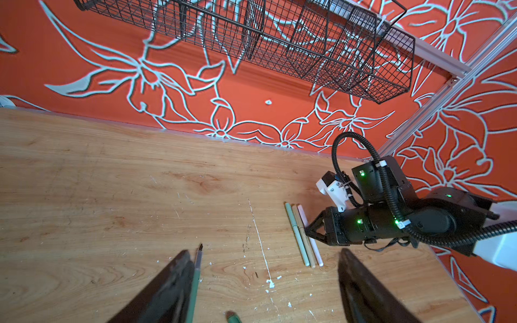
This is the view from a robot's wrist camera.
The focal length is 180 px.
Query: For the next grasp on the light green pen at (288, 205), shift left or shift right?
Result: Right
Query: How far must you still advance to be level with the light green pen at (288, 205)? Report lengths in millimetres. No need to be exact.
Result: 300 mm
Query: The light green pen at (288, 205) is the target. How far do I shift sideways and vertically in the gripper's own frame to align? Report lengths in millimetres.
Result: Right 70 mm, down 229 mm
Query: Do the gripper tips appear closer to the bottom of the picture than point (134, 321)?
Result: No
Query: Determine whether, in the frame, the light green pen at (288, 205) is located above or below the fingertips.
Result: Above
